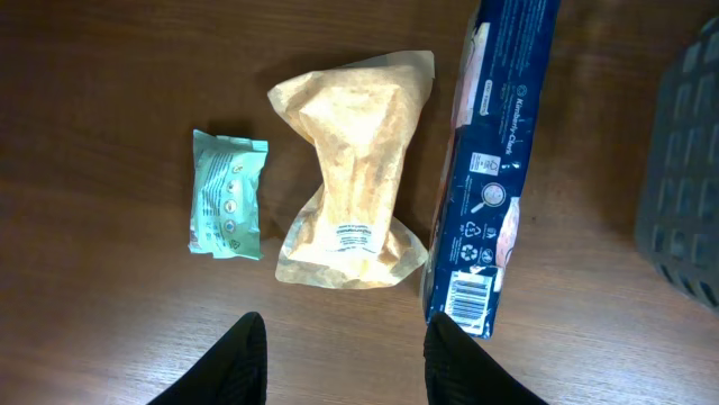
Query: For the next grasp on the teal packet located at (230, 156), shift left or shift right? Reply in plain English.
Result: Horizontally, the teal packet located at (230, 156) is offset from the gripper to the left.
Query: If the gripper moves 400 millimeters in the direction it points, is it still short of the teal packet located at (230, 156), or not? True or false?
Result: False.
